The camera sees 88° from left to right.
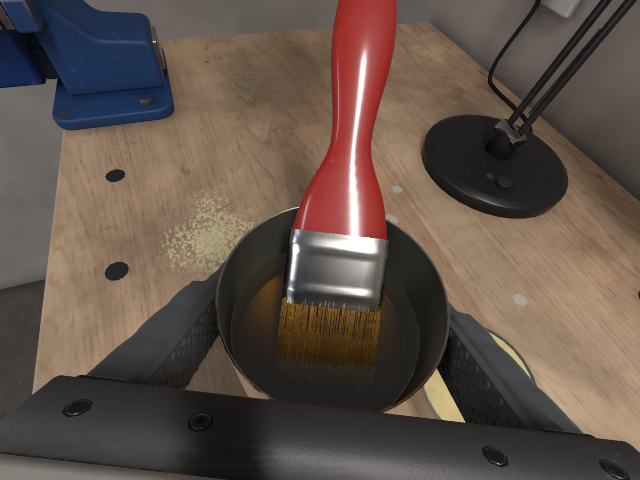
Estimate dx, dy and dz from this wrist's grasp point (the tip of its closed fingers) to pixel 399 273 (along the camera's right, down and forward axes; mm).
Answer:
(41, -9, -13)

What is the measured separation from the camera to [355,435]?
0.07 m

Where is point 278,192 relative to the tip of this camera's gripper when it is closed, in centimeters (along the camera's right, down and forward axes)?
(-4.9, -7.9, 14.5)

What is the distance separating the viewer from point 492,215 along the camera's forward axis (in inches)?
14.09

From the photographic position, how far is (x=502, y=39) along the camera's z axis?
515 mm

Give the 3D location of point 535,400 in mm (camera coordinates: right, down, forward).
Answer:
(66, 49, 101)

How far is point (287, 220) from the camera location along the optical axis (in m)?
0.18

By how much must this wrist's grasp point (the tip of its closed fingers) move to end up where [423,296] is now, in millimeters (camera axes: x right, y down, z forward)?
(50, 1, -31)

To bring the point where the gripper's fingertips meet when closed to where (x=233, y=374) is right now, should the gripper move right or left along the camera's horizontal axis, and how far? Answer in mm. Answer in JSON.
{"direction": "left", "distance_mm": 69}

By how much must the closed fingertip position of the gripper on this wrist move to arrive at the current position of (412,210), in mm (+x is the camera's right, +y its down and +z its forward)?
(93, -60, 146)

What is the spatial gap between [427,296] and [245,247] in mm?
97

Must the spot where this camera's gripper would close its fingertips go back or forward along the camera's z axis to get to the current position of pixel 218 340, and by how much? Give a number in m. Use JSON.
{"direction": "forward", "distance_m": 0.049}

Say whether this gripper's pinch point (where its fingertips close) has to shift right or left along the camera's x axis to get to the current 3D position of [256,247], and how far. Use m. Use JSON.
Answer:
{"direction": "left", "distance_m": 0.039}

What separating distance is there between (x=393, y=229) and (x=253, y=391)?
0.338 feet

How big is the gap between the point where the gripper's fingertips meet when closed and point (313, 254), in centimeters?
4.9

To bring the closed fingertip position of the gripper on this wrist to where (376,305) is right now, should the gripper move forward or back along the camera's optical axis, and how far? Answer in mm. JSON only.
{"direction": "back", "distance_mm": 40}

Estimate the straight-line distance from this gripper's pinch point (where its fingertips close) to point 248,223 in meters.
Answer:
0.15

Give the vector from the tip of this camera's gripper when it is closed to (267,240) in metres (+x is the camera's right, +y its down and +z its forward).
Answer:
(-0.034, -0.028, -0.024)

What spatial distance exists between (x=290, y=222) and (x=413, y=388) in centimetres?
10.1

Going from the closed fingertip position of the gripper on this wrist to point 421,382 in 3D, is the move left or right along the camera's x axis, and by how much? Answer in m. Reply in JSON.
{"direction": "right", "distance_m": 0.035}
